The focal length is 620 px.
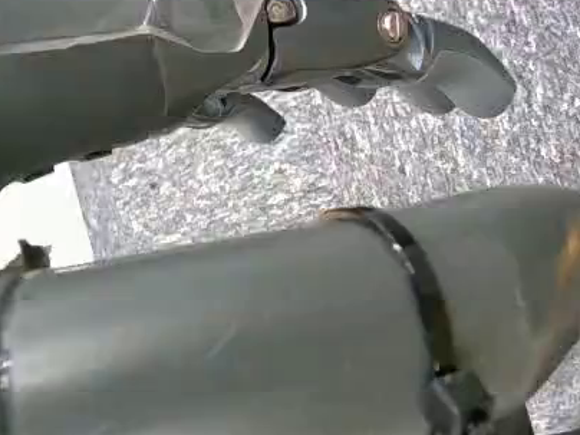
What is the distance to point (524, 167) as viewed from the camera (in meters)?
0.56

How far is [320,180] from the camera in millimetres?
720

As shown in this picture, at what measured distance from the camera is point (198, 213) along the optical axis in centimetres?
86.3

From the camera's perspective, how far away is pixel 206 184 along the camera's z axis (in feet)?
2.77

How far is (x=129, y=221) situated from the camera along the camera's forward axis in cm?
96.9

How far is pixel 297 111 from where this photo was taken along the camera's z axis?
72.6 centimetres

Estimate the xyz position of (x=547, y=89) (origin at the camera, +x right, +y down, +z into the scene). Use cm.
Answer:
(23.2, -11.5, 53.6)

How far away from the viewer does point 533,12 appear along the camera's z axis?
536mm

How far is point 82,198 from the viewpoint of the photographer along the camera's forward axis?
1042 millimetres

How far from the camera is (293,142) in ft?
2.42

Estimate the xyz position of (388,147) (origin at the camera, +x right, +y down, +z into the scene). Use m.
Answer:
(0.106, -0.074, 0.653)

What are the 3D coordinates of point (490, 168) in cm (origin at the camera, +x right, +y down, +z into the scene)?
(19.5, -4.7, 58.3)
